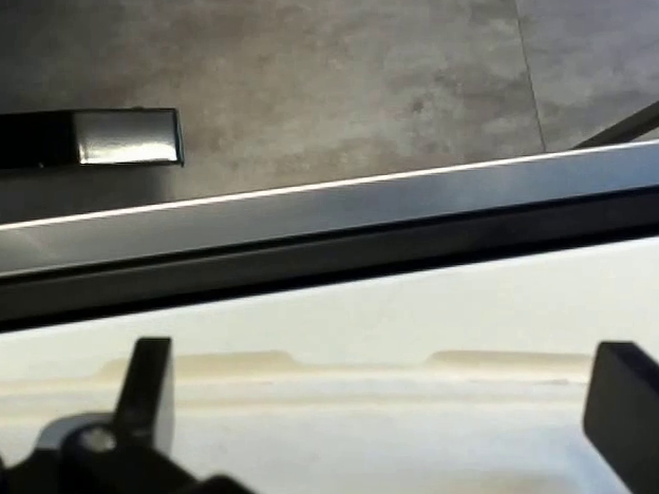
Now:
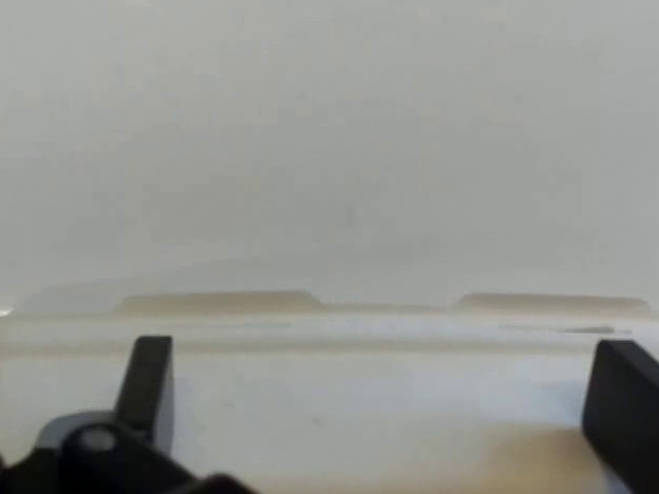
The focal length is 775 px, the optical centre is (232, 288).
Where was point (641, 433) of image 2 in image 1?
on the gripper
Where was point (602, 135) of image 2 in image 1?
out of view
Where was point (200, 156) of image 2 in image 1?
out of view
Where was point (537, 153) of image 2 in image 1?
out of view
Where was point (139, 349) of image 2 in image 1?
on the gripper
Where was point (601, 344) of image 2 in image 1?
on the gripper
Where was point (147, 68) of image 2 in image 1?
out of view
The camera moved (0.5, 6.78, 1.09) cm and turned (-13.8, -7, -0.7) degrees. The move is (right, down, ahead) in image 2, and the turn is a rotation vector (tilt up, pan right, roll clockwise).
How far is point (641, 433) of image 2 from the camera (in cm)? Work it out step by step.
Same point in image 1: it moves with the camera, so can't triangulate
Depth by eye ≈ 13.9 cm
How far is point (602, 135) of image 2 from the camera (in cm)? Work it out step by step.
Same point in image 1: out of view, so can't triangulate
Depth by eye ≈ 22.1 cm
